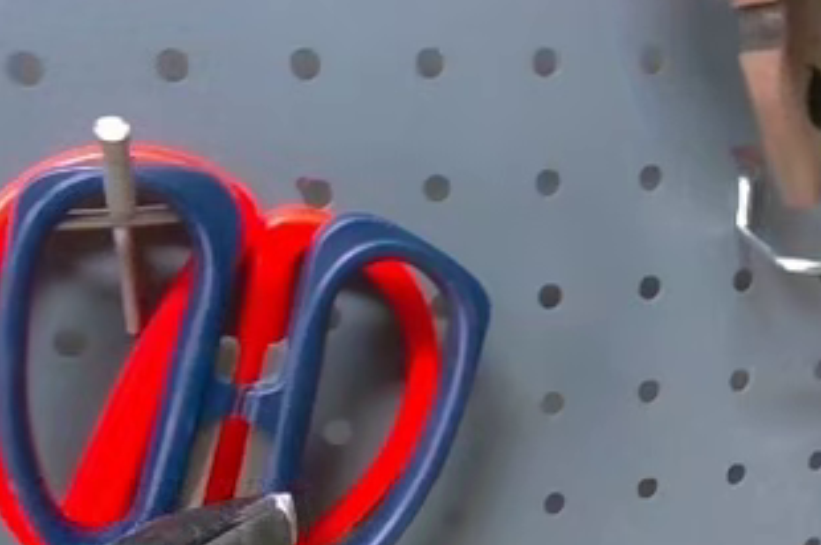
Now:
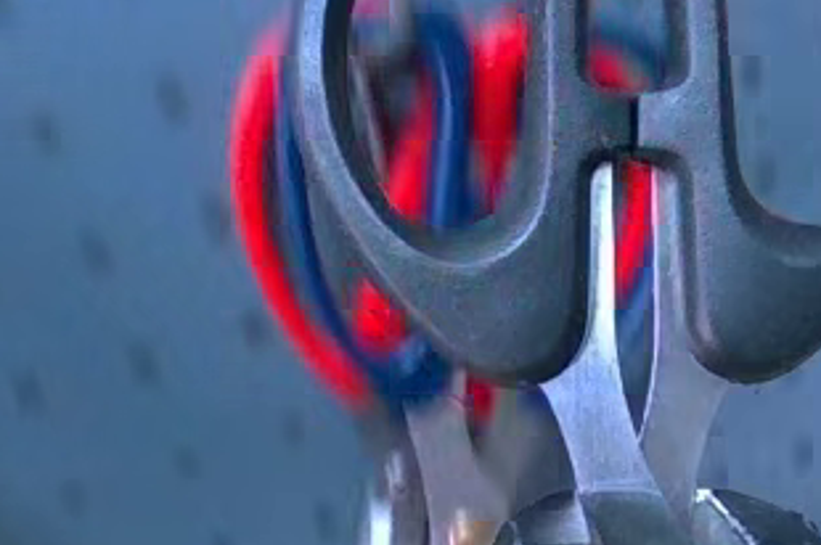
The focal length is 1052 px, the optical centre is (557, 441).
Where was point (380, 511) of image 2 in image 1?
out of view
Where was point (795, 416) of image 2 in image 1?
out of view
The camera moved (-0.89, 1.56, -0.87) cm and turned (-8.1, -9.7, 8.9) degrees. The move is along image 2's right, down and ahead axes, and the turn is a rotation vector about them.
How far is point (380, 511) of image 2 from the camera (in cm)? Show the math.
Match in image 1: out of view, so can't triangulate
Estimated depth ≈ 24.1 cm
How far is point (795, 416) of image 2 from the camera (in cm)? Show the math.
Match in image 1: out of view, so can't triangulate
Estimated depth ≈ 27.0 cm
